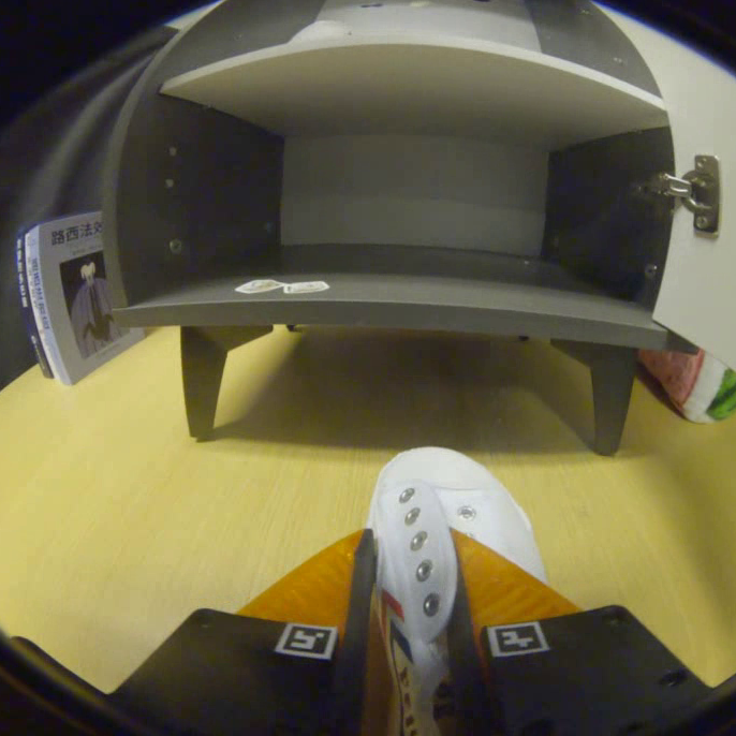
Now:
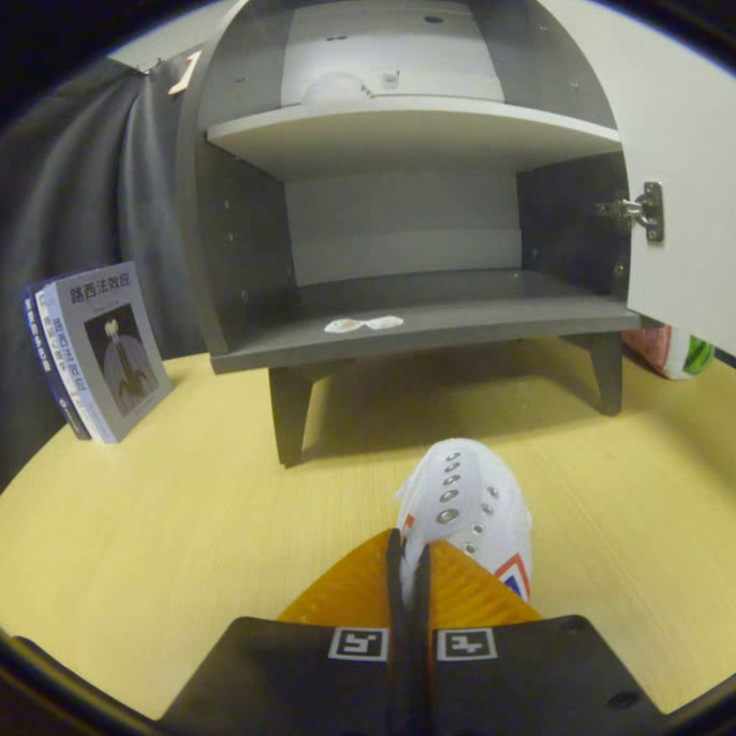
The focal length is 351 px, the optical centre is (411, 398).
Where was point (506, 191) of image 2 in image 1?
[535, 171]
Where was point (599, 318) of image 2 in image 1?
[612, 324]
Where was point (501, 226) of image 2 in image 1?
[524, 209]
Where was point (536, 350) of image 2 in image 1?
[529, 357]
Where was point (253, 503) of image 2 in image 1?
[148, 480]
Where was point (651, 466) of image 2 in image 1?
[633, 531]
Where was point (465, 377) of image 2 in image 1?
[436, 373]
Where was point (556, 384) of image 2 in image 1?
[544, 403]
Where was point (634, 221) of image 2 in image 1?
[679, 204]
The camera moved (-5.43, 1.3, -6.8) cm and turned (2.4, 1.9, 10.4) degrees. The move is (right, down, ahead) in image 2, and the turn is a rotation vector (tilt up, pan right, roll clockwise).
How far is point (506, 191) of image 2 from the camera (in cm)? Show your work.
In image 1: (535, 171)
Lens distortion: too large to triangulate
Depth by eye ~ 42.3 cm
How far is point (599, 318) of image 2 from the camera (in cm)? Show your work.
In image 1: (612, 324)
Lens distortion: too large to triangulate
Depth by eye ~ 24.3 cm
